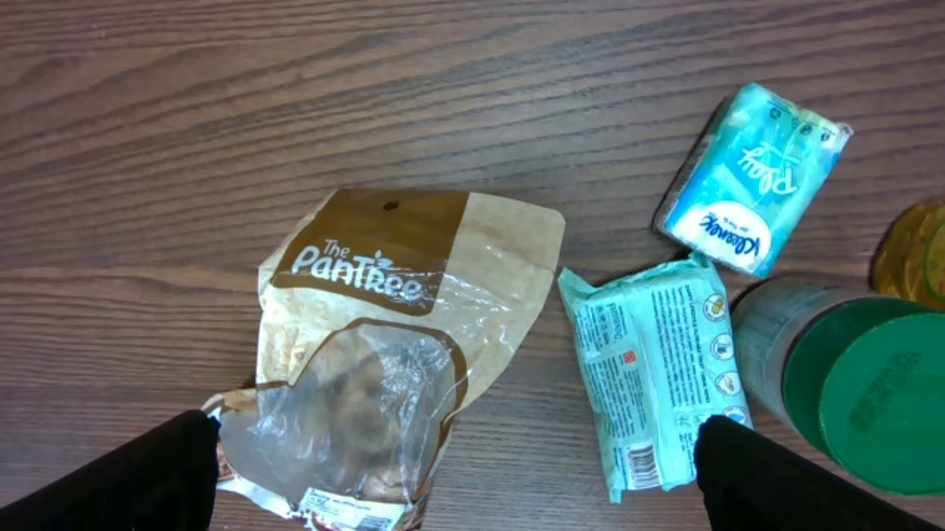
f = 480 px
The green-lidded jar near (837,345) lies roughly 14.7 cm from the fingertips.
To bring the tool in line with the snack pouch near (408,273), nudge it left.
The remaining forward travel before the fingers are even with the snack pouch near (408,273) is 10.7 cm.
Centering the tool tip on the teal packet near (651,323) calls for a sideways translation of 8.4 cm to the right.
